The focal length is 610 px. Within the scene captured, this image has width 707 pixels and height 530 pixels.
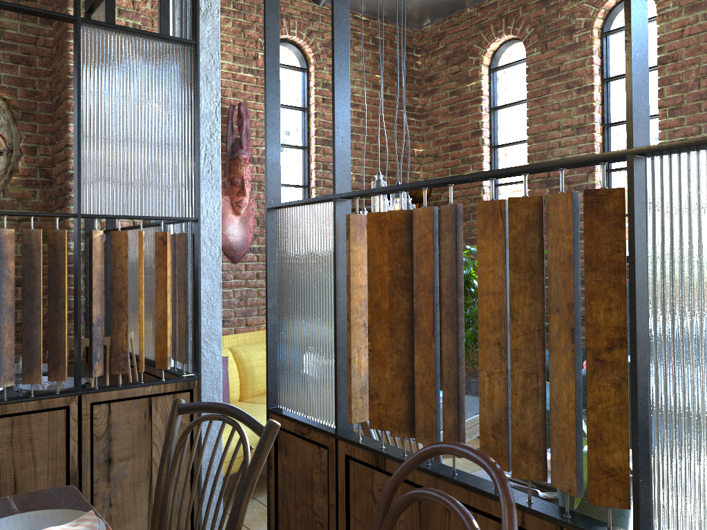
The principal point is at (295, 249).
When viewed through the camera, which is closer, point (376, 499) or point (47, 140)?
point (376, 499)

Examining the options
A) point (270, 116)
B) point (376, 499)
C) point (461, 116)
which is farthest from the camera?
point (461, 116)

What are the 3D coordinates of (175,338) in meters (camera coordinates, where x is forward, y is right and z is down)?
(2.38, -0.47, 0.35)

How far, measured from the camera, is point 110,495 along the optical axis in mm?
2084

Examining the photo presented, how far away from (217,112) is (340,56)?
1.19 m

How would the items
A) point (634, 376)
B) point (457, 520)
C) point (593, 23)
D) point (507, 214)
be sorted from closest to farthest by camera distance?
point (634, 376) < point (507, 214) < point (457, 520) < point (593, 23)

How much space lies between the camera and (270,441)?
1.34m

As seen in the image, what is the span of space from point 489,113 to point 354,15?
1.37 meters

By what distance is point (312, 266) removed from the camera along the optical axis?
5.40 feet

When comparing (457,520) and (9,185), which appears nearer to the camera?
(457,520)

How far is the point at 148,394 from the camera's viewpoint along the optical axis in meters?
2.16

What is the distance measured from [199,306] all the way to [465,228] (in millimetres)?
3252

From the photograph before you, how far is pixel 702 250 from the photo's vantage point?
86cm

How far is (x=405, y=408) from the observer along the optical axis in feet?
4.37

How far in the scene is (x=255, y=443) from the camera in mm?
3168

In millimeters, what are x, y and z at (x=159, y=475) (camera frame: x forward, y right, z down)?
(1496, -333, 557)

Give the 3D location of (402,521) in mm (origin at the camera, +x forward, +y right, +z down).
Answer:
(1322, 234, 591)

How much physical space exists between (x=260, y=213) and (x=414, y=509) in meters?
3.34

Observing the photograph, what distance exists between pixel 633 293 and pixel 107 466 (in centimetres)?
177

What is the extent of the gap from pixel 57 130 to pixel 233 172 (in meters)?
1.19

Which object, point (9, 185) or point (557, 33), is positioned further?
point (557, 33)

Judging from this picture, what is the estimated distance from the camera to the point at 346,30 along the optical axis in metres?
1.54

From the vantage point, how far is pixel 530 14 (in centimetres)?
450
